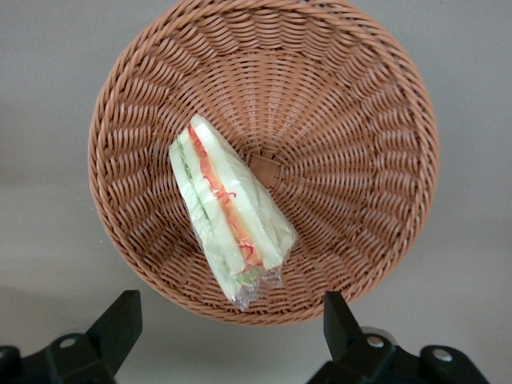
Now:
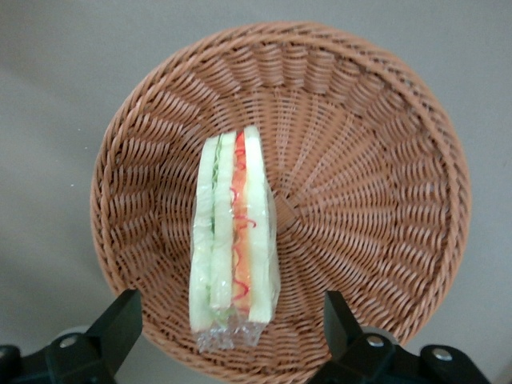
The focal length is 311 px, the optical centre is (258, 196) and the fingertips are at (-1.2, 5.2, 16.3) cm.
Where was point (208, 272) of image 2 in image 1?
[218, 251]
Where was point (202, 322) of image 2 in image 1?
[232, 289]
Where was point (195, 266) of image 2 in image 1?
[206, 251]
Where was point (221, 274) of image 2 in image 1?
[228, 247]
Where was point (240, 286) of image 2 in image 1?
[246, 248]
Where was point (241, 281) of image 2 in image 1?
[244, 244]
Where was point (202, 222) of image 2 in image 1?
[196, 215]
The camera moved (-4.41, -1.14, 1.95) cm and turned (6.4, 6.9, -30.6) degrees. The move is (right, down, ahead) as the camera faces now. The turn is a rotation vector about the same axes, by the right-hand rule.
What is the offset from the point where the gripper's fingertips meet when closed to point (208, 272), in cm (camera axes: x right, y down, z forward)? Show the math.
Same point in image 1: (218, 251)
Lens distortion: small
Corrected for the turn = (218, 251) rotated by (-6.4, -6.9, 30.6) degrees = (146, 248)
Parallax in x = 146 - 208 = -62 px
Pixels from centre = 146 - 258 = -112 px
Depth = (focal length * move right - pixels from centre * move ahead) / parallax = (311 * (-4.41) - (-112) * 1.95) / (-62) = (-1371.51 - (-218.4)) / (-62) = -1153.11 / (-62) = 18.6 cm
Right of the camera = (x - centre x) * depth / focal length = (208 - 258) * 18.6 / 311 = -3.0 cm
Down from the camera = (y - centre y) * depth / focal length = (272 - 196) * 18.6 / 311 = 4.5 cm
Offset = (right, down, depth) - fingertips = (-3.0, 4.5, 18.6) - (-1.2, 5.2, 16.3) = (-1.8, -0.7, 2.3) cm
Between the fingers? no
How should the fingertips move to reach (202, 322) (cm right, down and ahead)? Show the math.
Same point in image 1: (232, 289)
Lens distortion: small
Corrected for the turn = (232, 289) rotated by (-6.4, -6.9, 30.6) degrees = (137, 291)
Parallax in x = 137 - 202 = -65 px
Pixels from centre = 137 - 258 = -121 px
Depth = (focal length * move right - pixels from centre * move ahead) / parallax = (311 * (-4.41) - (-121) * 1.95) / (-65) = (-1371.51 - (-235.95)) / (-65) = -1135.56 / (-65) = 17.5 cm
Right of the camera = (x - centre x) * depth / focal length = (202 - 258) * 17.5 / 311 = -3.2 cm
Down from the camera = (y - centre y) * depth / focal length = (322 - 196) * 17.5 / 311 = 7.1 cm
Offset = (right, down, depth) - fingertips = (-3.2, 7.1, 17.5) - (-1.2, 5.2, 16.3) = (-2.0, 1.9, 1.2) cm
Between the fingers? no
